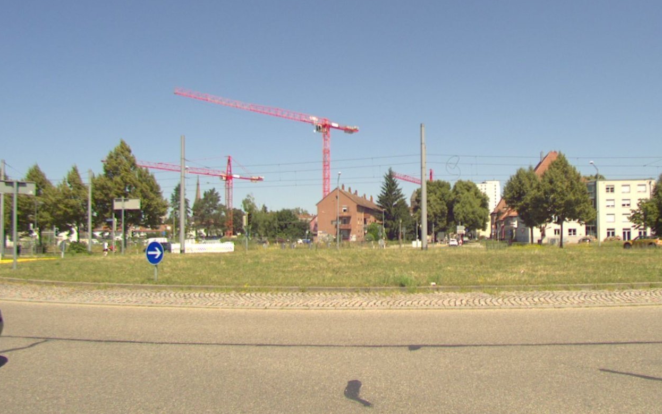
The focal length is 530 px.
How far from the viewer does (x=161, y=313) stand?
33.0 ft

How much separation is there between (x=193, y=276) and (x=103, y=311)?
517 centimetres

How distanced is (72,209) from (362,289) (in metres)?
75.9

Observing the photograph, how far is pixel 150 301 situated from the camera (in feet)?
37.1

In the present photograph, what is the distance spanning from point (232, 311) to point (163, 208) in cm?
6944

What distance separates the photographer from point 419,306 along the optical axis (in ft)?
31.9

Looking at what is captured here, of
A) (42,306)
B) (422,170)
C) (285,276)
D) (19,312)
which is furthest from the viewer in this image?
(422,170)

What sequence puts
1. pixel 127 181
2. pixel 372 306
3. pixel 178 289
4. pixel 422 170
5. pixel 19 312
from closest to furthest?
pixel 372 306
pixel 19 312
pixel 178 289
pixel 422 170
pixel 127 181

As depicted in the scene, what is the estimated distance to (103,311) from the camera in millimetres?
10337

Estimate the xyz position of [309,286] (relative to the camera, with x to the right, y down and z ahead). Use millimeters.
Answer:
(-470, 1750, 12007)

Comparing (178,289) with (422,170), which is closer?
(178,289)

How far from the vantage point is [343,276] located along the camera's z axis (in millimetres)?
14572

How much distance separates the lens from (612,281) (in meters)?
11.7

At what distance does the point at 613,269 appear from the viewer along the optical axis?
15316 mm

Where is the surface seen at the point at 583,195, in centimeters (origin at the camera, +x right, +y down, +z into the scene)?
(3164, -142, 6416)

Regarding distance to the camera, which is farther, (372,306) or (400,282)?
(400,282)

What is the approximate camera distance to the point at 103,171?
246 feet

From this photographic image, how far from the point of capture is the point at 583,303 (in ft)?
31.1

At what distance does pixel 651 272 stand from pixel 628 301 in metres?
5.65

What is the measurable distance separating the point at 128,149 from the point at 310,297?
70.7 metres

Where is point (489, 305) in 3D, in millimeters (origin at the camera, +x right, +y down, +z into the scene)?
(2908, 1765, 9496)

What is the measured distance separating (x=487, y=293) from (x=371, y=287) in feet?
8.29
